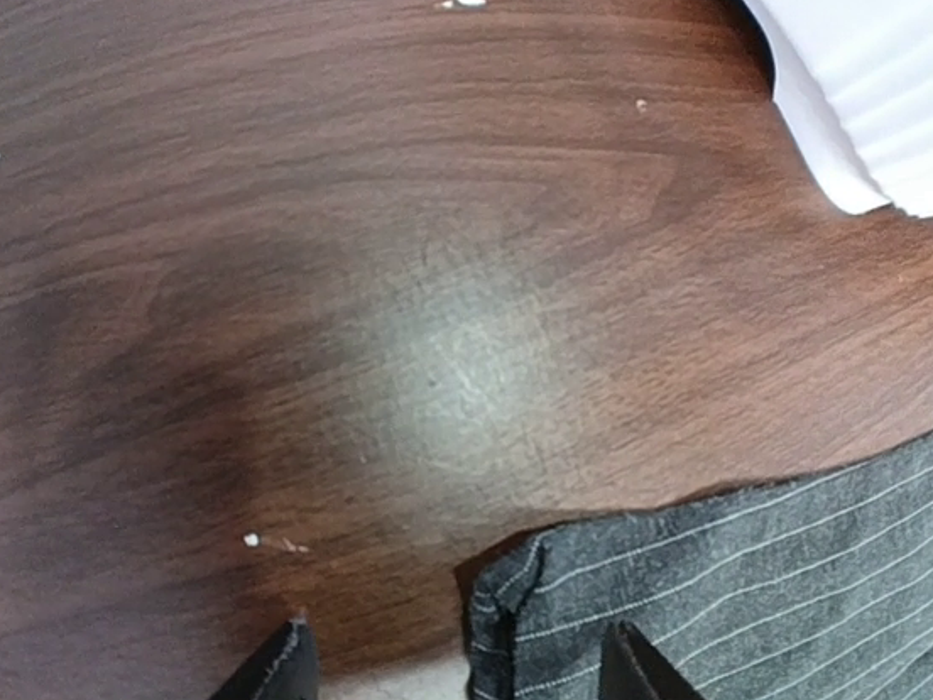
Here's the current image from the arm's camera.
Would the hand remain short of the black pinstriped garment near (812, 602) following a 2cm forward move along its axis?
yep
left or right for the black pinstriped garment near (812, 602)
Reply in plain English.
The black pinstriped garment near (812, 602) lies to the gripper's right.
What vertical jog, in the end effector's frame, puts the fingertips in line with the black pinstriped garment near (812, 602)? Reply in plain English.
For the arm to point straight at the black pinstriped garment near (812, 602), its up/down shift in the gripper's frame is 3.7cm down.
